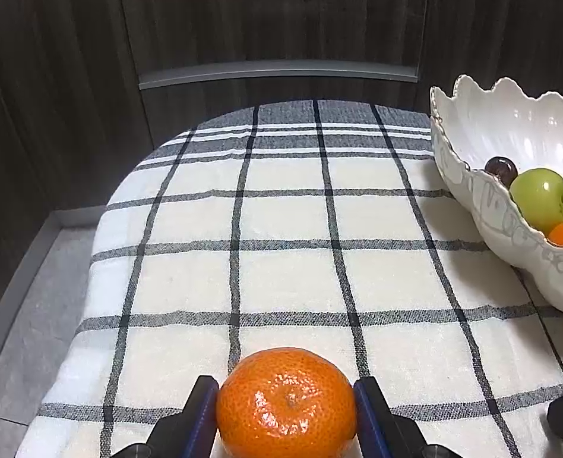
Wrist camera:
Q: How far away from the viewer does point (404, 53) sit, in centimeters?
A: 67.1 cm
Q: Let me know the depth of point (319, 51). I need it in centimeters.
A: 68.4 cm
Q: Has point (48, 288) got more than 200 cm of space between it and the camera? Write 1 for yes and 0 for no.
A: 0
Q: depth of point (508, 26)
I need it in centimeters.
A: 58.3 cm
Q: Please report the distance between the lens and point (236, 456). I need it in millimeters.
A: 92 mm
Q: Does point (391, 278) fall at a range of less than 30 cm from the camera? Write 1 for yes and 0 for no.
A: 1
